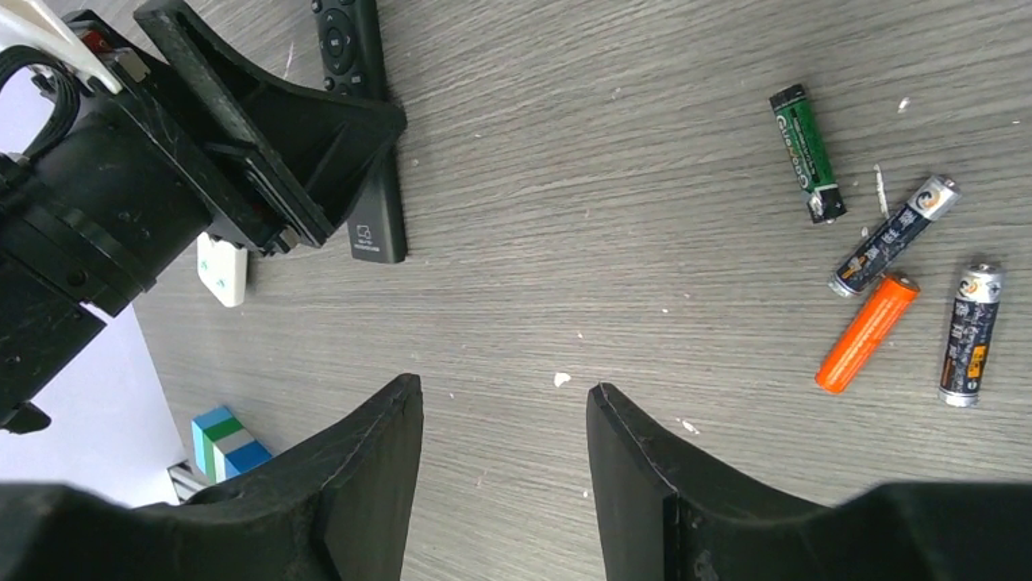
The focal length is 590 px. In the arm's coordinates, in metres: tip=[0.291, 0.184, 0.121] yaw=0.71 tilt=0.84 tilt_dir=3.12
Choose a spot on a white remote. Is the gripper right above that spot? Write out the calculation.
White remote: at (223, 262)
Spot straight below the gripper: (687, 294)
Offset right in the image ≈ -0.342 m
Offset up in the image ≈ -0.039 m (as if seen from straight overhead; perspective puts the point's pixel above the landing spot)
Image right, in the arm's axes = (cos(yaw), sin(yaw)) = (cos(0.71), sin(0.71)) = (0.758, 0.652)
Image up, in the arm's axes = (-sin(yaw), cos(yaw)) = (-0.652, 0.758)
Move = offset right * image right + offset up * image up = -0.342 * (0.758, 0.652) + (-0.039) * (-0.652, 0.758) = (-0.234, -0.253) m
Target = tip + move = (0.291, 0.184) + (-0.234, -0.253) = (0.057, -0.069) m
Distance to move = sqrt((-0.234)^2 + (-0.253)^2) = 0.345 m
Lined up (within 0.02 m)? 0.345 >= 0.02, so no
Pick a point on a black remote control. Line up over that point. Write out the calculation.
Black remote control: at (346, 54)
Spot straight below the gripper: (687, 294)
Offset right in the image ≈ -0.176 m
Offset up in the image ≈ 0.092 m
Image right, in the arm's axes = (cos(yaw), sin(yaw)) = (cos(0.71), sin(0.71)) = (0.758, 0.652)
Image up, in the arm's axes = (-sin(yaw), cos(yaw)) = (-0.652, 0.758)
Move = offset right * image right + offset up * image up = -0.176 * (0.758, 0.652) + 0.092 * (-0.652, 0.758) = (-0.193, -0.045) m
Target = tip + move = (0.291, 0.184) + (-0.193, -0.045) = (0.098, 0.139) m
Distance to move = sqrt((-0.193)^2 + (-0.045)^2) = 0.198 m
Lined up before the move (within 0.02 m)? 0.198 >= 0.02, so no
